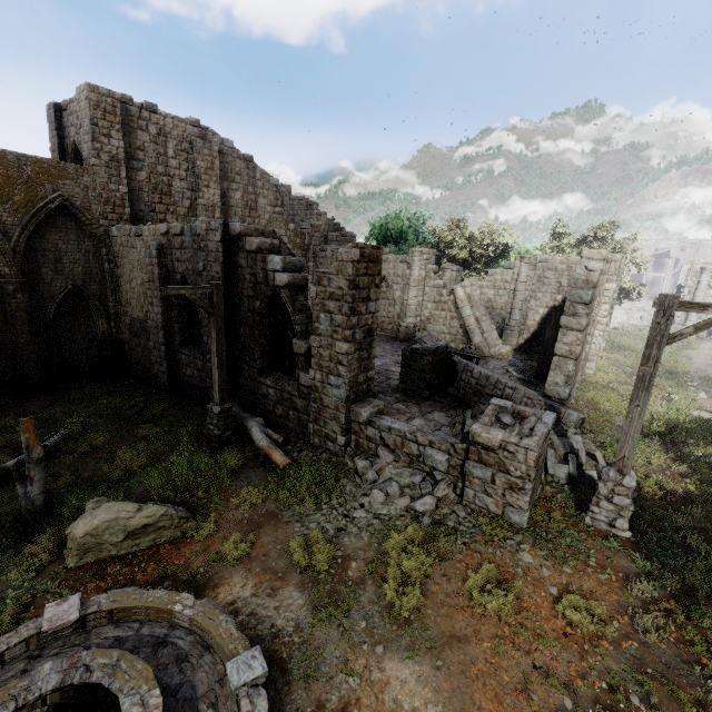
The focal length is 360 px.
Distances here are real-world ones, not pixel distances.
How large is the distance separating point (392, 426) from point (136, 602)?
6002mm

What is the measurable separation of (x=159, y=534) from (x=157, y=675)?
2.92 m

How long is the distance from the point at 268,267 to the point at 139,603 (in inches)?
334

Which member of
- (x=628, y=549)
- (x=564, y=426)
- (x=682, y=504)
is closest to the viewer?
(x=628, y=549)

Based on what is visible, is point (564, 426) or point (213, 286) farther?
point (564, 426)

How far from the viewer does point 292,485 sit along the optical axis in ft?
25.8

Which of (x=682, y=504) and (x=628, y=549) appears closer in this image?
(x=628, y=549)

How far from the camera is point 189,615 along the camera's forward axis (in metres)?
4.89

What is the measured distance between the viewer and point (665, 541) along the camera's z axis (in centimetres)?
714

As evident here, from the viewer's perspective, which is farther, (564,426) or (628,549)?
(564,426)

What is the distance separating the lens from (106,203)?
17.0 m

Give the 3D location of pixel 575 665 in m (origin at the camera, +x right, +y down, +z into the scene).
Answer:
(2.97, 4.18, 4.81)

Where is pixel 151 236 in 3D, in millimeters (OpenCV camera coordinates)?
(-8593, -5034, 14984)

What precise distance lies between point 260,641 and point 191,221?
21.3m

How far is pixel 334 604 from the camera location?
5.54 m

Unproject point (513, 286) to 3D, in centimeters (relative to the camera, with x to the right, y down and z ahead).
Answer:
(1081, -478, 2445)

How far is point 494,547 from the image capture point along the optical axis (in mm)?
6715

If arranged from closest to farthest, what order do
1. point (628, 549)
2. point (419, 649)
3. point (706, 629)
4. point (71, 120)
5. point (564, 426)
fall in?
point (419, 649) → point (706, 629) → point (628, 549) → point (564, 426) → point (71, 120)

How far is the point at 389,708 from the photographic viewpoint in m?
4.29

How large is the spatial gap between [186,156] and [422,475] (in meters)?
21.0

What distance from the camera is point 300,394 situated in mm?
11062

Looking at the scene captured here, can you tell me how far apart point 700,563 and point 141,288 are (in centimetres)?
2008

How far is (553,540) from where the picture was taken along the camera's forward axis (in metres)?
6.94
